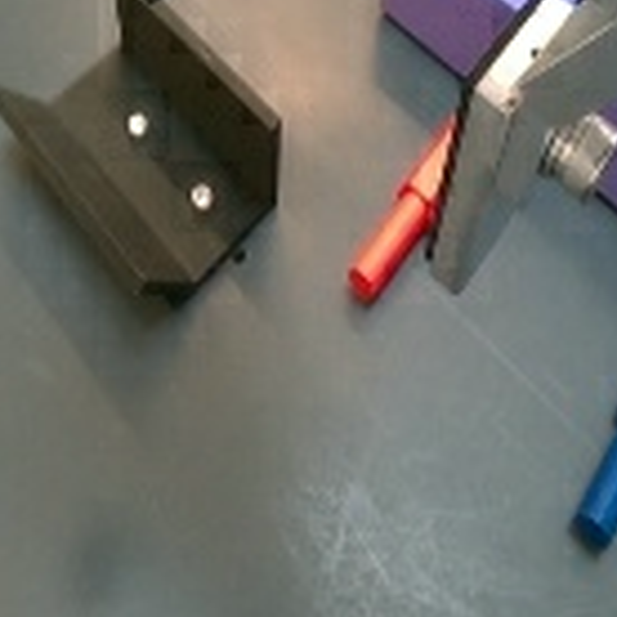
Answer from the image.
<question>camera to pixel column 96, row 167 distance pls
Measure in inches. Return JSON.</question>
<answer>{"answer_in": 13.5}</answer>
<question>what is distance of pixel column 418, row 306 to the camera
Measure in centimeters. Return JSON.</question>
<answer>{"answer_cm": 33.9}</answer>
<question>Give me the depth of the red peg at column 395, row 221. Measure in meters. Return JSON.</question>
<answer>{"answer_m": 0.336}</answer>
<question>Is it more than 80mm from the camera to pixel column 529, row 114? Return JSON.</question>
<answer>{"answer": true}</answer>
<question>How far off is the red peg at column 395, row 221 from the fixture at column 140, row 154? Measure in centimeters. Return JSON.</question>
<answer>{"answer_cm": 13.3}</answer>
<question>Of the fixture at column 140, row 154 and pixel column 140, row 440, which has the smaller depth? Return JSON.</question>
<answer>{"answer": "pixel column 140, row 440"}</answer>
